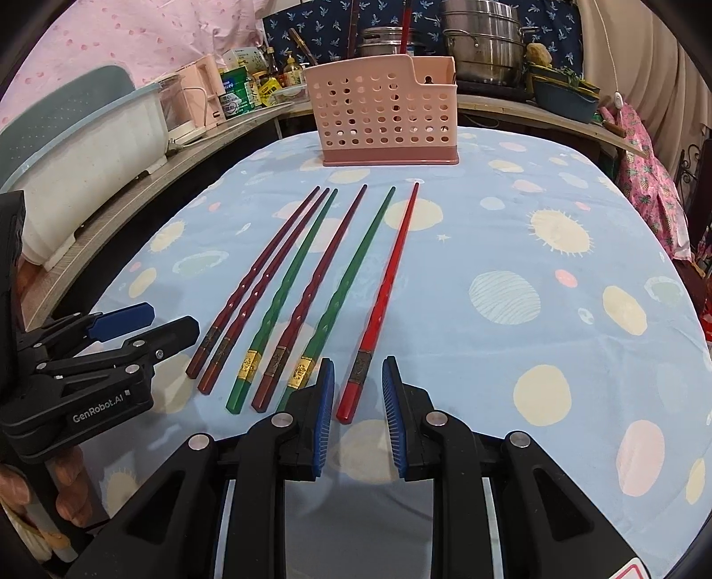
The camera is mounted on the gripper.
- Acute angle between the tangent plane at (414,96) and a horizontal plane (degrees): 89 degrees
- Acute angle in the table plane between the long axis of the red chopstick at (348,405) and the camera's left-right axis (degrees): 70 degrees
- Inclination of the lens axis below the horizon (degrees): 46 degrees
